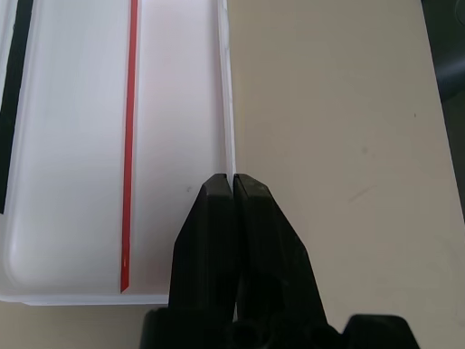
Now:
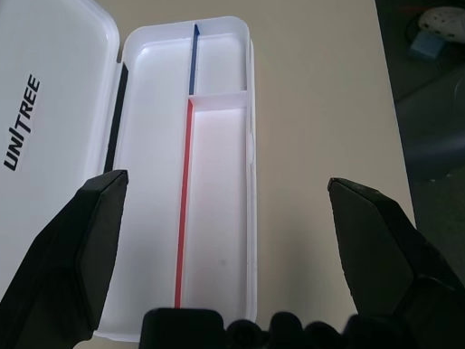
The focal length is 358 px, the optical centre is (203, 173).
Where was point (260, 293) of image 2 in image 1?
hidden
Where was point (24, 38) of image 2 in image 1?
out of view
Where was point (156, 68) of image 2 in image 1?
out of view
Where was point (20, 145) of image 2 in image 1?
out of view
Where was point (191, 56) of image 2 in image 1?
out of view
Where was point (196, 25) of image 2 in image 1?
out of view
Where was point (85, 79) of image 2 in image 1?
out of view
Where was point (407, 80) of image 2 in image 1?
hidden
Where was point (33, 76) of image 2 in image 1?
out of view
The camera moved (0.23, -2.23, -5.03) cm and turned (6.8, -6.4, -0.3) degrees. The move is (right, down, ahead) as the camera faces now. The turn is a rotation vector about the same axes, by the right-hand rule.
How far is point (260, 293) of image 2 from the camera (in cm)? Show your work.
In image 1: hidden, so can't triangulate
Depth ~ 17.4 cm
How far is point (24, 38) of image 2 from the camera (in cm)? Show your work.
In image 1: out of view, so can't triangulate
Depth ~ 18.8 cm
